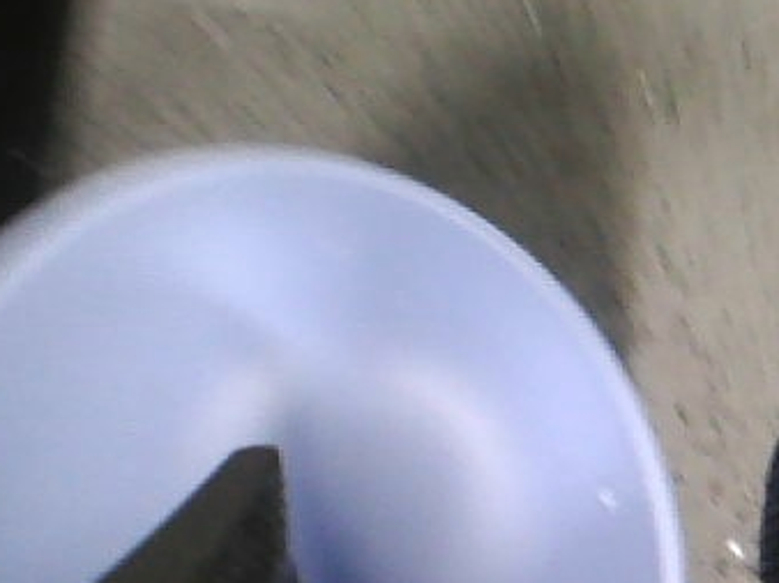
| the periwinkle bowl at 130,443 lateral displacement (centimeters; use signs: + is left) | 9.0 |
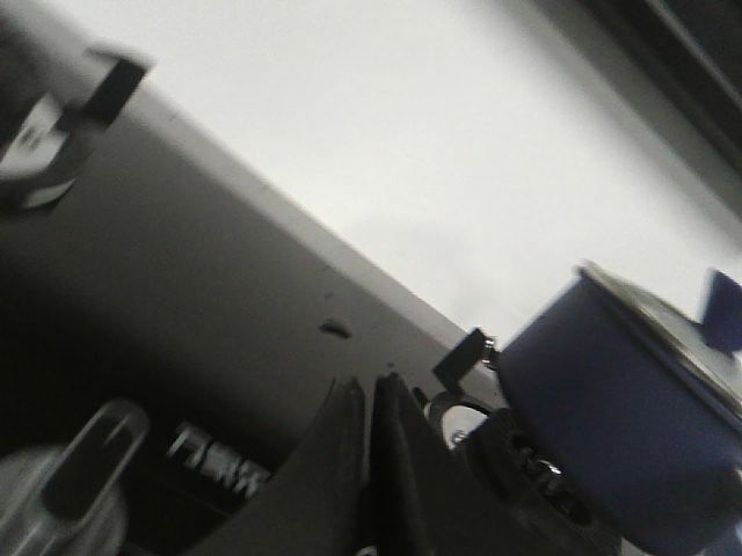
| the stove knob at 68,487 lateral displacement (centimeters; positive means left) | 9.7 |
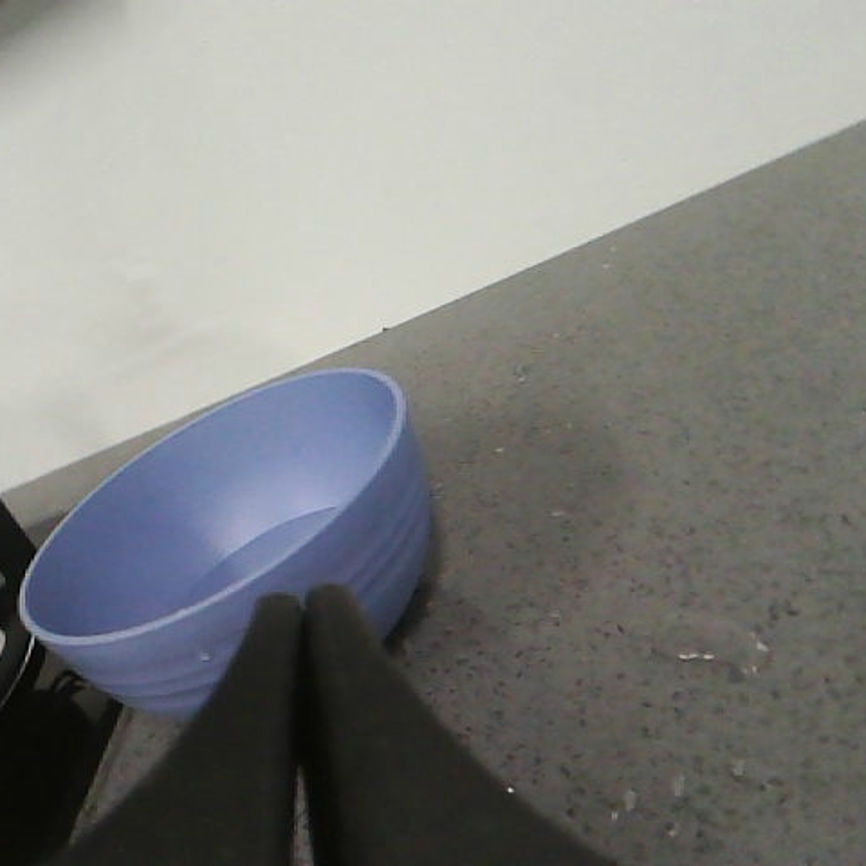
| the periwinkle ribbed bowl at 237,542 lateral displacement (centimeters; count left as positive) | 2.6 |
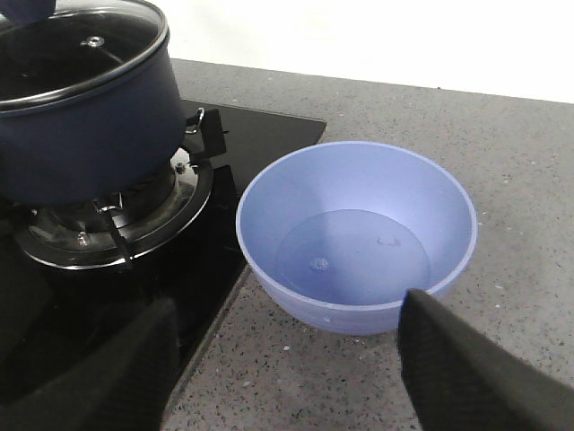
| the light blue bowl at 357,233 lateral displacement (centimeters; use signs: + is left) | -5.4 |
